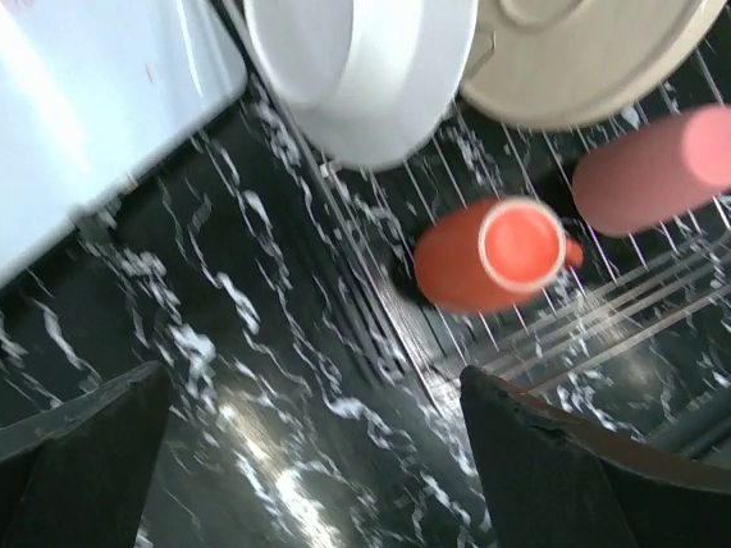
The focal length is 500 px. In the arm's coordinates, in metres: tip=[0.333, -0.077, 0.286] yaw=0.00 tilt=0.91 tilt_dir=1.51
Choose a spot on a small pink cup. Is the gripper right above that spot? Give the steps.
Small pink cup: pixel (656, 173)
Going straight down, the gripper lands at: (294, 349)
Error right in the image ~ 0.242 m
Error up in the image ~ 0.126 m
Image right, in the arm's axes = (cos(yaw), sin(yaw)) = (cos(0.00), sin(0.00)) = (1.000, 0.000)
Image up, in the arm's axes = (-sin(yaw), cos(yaw)) = (0.000, 1.000)
Move = error right * image right + error up * image up = 0.242 * (1.000, 0.000) + 0.126 * (0.000, 1.000) = (0.242, 0.126) m
Goal = tip + move = (0.333, -0.077) + (0.242, 0.126) = (0.575, 0.049) m
Length of the move = sqrt(0.242**2 + 0.126**2) = 0.273 m
Lined up (within 0.02 m)? 0.273 >= 0.02, so no
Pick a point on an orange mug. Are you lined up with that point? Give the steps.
Orange mug: pixel (488, 256)
Going straight down, the gripper lands at: (294, 349)
Error right in the image ~ 0.115 m
Error up in the image ~ 0.062 m
Image right, in the arm's axes = (cos(yaw), sin(yaw)) = (cos(0.00), sin(0.00)) = (1.000, 0.000)
Image up, in the arm's axes = (-sin(yaw), cos(yaw)) = (0.000, 1.000)
Move = error right * image right + error up * image up = 0.115 * (1.000, 0.000) + 0.062 * (0.000, 1.000) = (0.115, 0.062) m
Goal = tip + move = (0.333, -0.077) + (0.115, 0.062) = (0.448, -0.015) m
Length of the move = sqrt(0.115**2 + 0.062**2) = 0.131 m
Lined up (within 0.02 m)? 0.131 >= 0.02, so no
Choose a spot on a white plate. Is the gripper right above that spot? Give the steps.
White plate: pixel (572, 60)
Going straight down, the gripper lands at: (294, 349)
Error right in the image ~ 0.180 m
Error up in the image ~ 0.198 m
Image right, in the arm's axes = (cos(yaw), sin(yaw)) = (cos(0.00), sin(0.00)) = (1.000, 0.000)
Image up, in the arm's axes = (-sin(yaw), cos(yaw)) = (0.000, 1.000)
Move = error right * image right + error up * image up = 0.180 * (1.000, 0.000) + 0.198 * (0.000, 1.000) = (0.180, 0.198) m
Goal = tip + move = (0.333, -0.077) + (0.180, 0.198) = (0.513, 0.121) m
Length of the move = sqrt(0.180**2 + 0.198**2) = 0.268 m
Lined up (within 0.02 m)? 0.268 >= 0.02, so no
